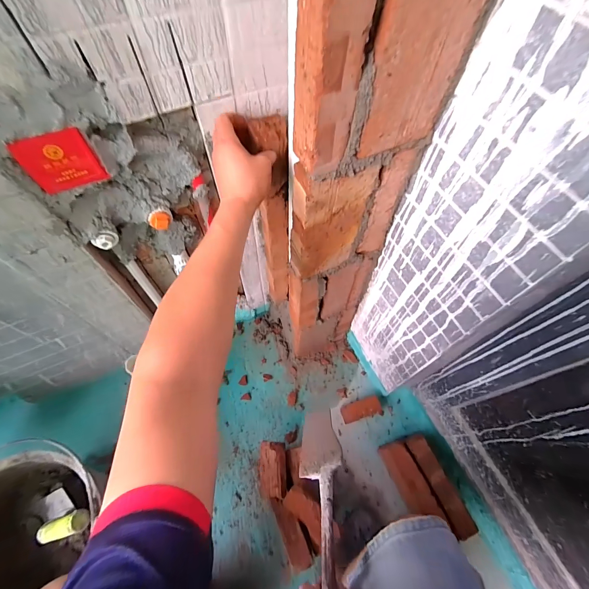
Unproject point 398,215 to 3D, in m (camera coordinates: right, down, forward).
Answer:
(0.175, -0.133, 0.530)

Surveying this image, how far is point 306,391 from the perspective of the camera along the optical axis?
929 mm

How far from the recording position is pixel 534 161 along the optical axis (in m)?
0.306

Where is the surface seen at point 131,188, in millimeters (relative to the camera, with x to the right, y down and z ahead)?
(-266, -173, 513)

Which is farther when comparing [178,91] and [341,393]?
[341,393]

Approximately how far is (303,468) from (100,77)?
591 mm

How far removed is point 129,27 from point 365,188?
317 millimetres

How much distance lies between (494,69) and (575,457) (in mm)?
557

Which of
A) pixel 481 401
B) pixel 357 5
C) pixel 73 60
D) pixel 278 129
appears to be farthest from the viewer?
pixel 481 401

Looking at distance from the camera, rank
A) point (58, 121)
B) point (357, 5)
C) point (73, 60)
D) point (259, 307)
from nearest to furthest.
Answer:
point (357, 5)
point (73, 60)
point (58, 121)
point (259, 307)

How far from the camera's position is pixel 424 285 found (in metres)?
0.538

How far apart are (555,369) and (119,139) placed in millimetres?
699

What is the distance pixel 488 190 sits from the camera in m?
0.362

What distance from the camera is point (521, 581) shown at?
0.712 meters

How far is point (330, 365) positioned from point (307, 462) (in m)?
0.467

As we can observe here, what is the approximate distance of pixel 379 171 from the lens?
41.2cm

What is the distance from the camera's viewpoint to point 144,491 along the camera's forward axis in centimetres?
20.9

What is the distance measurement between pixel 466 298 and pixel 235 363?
69.1 cm

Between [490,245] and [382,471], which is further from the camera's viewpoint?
[382,471]

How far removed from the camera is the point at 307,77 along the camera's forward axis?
0.293 metres

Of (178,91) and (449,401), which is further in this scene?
(449,401)

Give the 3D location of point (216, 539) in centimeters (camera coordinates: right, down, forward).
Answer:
(-18.6, 58.7, 75.7)

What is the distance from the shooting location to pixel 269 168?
1.372ft
